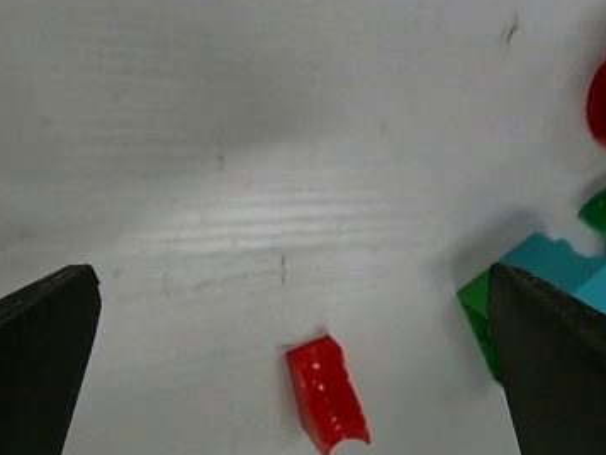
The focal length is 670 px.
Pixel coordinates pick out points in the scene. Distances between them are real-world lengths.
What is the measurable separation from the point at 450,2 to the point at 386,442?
15.2 centimetres

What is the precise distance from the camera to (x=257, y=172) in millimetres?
185

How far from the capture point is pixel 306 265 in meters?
0.20

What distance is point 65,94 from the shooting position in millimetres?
157

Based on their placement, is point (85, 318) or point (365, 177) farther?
point (365, 177)

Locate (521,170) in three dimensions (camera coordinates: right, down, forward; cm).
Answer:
(7.5, -1.9, 22.4)

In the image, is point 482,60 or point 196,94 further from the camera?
point 482,60

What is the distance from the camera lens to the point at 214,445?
0.21 m

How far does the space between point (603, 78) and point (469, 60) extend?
0.06 metres

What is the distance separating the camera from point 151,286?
7.23 inches

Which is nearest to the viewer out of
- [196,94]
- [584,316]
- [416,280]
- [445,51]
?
[584,316]

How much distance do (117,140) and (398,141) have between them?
0.270 ft

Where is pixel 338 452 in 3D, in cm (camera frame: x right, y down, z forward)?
(1.2, 7.8, 23.3)

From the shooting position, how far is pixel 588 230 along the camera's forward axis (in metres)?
0.25

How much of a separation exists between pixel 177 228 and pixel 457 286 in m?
0.10

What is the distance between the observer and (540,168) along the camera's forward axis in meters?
0.23

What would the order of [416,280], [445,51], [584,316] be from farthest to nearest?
[416,280]
[445,51]
[584,316]

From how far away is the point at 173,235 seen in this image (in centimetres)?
18.1

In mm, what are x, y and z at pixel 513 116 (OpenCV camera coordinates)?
(69, -36, 215)

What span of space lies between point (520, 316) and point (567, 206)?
125mm

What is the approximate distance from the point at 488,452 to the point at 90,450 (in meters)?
0.16

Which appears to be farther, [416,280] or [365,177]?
[416,280]

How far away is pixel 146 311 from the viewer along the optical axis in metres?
0.18
